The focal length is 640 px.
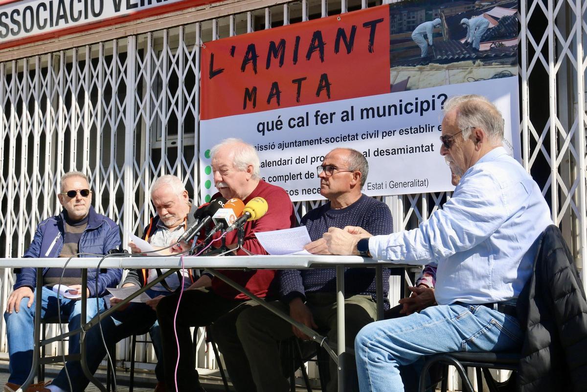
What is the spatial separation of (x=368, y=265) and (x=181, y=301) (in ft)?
3.77

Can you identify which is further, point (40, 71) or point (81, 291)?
point (40, 71)

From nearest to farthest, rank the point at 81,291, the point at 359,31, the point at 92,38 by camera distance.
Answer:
1. the point at 81,291
2. the point at 359,31
3. the point at 92,38

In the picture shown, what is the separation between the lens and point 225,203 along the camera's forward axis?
9.20 ft

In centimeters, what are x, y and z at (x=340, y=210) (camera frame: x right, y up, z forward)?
(23, -7, 323)

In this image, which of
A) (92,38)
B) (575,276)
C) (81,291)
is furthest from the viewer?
(92,38)

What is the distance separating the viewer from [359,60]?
4.23 m

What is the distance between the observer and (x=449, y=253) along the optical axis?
80.9 inches

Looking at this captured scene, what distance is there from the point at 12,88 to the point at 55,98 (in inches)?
19.4

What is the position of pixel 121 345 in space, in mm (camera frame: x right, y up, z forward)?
(-1379, -1195, 5148)

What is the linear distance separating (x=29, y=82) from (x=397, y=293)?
378 centimetres

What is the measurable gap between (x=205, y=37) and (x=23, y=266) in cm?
283

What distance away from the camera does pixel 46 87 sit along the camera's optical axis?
5645mm

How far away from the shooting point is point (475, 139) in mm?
2244

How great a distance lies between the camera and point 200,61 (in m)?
4.86

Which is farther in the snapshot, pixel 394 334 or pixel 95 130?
pixel 95 130

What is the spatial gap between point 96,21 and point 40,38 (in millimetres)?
645

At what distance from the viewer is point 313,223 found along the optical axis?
3.29 metres

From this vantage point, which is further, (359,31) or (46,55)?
(46,55)

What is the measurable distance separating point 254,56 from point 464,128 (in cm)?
264

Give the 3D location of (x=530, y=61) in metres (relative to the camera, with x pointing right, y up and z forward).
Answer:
(1.44, 0.82, 3.91)

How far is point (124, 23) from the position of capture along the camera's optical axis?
5219 mm

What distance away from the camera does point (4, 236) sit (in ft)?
19.0
